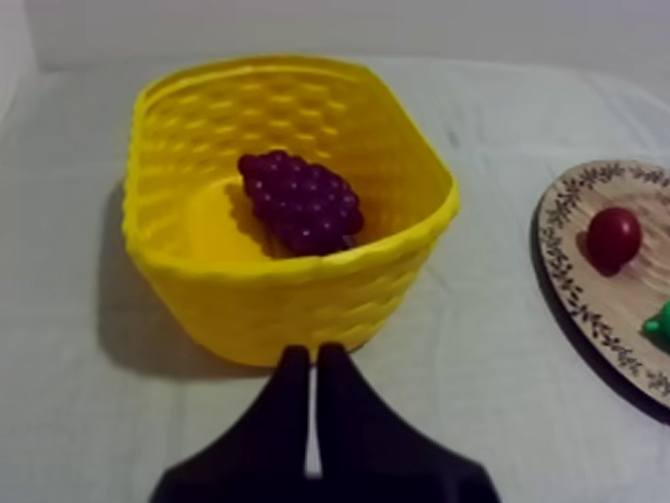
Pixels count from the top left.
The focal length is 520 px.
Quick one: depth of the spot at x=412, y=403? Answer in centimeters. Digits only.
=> 32.2
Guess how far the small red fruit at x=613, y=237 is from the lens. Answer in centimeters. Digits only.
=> 38.9
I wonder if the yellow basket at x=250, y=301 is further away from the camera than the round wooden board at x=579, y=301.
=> No.
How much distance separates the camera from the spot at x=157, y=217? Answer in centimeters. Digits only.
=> 34.6
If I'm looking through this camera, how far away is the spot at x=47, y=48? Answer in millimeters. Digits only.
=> 600
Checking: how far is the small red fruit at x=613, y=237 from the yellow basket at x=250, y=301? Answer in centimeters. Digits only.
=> 30.8
